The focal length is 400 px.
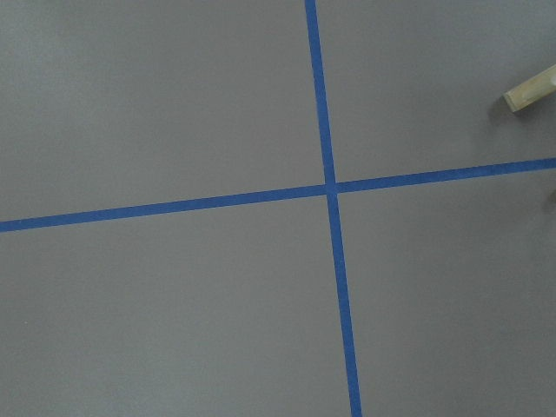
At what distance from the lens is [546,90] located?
1.136 feet

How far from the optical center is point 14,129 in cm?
38.8

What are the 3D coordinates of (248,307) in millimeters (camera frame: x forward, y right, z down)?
(383, -29, 92)

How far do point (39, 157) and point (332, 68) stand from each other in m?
0.292

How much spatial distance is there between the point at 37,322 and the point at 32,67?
0.247 m

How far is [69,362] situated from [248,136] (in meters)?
0.277

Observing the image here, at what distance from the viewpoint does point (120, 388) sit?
388 mm

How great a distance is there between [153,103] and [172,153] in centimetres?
5.0

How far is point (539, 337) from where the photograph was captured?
1.228 ft

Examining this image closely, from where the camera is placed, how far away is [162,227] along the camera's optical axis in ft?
1.262

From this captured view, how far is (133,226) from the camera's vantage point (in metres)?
0.386

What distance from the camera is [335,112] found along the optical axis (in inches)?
14.89

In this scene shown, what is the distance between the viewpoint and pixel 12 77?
0.388 metres

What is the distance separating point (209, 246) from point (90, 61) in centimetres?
21.0

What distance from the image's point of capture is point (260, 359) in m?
0.383

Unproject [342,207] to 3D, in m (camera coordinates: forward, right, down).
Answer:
(0.379, 0.060, -0.003)

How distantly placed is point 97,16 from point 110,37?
25 millimetres

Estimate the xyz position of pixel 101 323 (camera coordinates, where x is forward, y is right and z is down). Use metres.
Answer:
(0.388, -0.170, 0.108)
